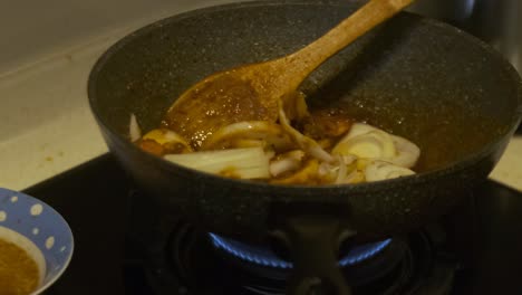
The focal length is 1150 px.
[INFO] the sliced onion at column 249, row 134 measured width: 1.9 cm
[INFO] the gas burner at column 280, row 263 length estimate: 11.4 cm
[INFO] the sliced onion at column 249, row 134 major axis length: 6.1 cm
